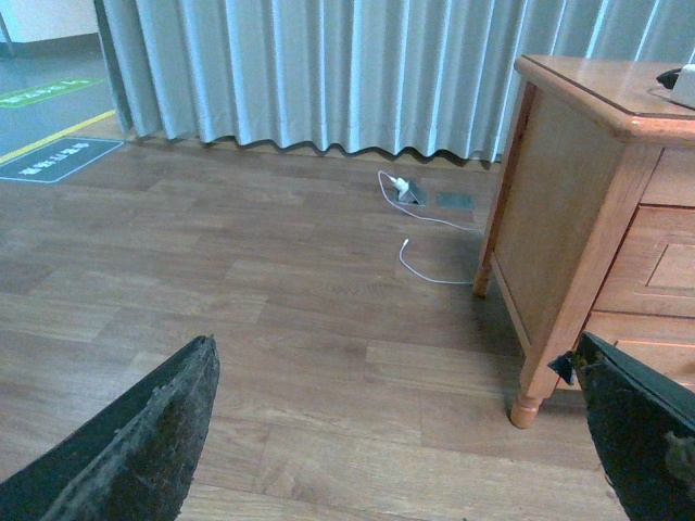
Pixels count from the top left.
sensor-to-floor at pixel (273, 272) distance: 108.4 cm
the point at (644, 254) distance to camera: 50.5 cm
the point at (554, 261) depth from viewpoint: 60.3 cm
